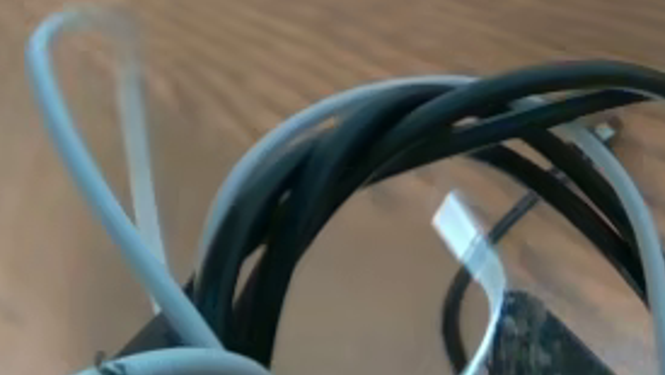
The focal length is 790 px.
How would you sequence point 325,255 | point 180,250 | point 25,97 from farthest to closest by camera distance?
point 25,97, point 180,250, point 325,255

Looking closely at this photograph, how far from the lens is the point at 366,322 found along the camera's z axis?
354 millimetres

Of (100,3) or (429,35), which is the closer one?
(429,35)

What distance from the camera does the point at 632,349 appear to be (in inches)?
10.94

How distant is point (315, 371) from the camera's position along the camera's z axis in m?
0.37

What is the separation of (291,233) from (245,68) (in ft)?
1.13

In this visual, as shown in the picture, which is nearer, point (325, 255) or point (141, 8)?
point (325, 255)

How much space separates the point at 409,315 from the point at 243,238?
24.6cm

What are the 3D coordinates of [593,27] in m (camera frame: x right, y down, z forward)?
(0.103, -0.063, 0.304)

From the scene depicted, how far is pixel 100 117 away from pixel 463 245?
299 millimetres

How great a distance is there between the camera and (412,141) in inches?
4.34

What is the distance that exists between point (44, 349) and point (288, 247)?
46.6 cm

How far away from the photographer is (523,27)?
0.32m

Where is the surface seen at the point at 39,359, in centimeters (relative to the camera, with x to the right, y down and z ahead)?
(-19.1, 11.1, 52.4)

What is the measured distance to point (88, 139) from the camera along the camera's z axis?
53.2 cm

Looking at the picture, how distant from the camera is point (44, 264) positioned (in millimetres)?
541

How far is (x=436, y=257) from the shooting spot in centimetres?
33.5

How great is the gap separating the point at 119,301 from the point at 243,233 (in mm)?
396

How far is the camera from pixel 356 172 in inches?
4.20

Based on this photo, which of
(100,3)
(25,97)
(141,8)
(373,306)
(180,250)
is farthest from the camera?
(25,97)

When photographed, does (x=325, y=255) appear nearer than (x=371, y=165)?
No

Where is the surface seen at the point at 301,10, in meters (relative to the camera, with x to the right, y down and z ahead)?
(-0.017, -0.095, 0.414)

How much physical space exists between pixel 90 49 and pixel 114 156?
95 millimetres
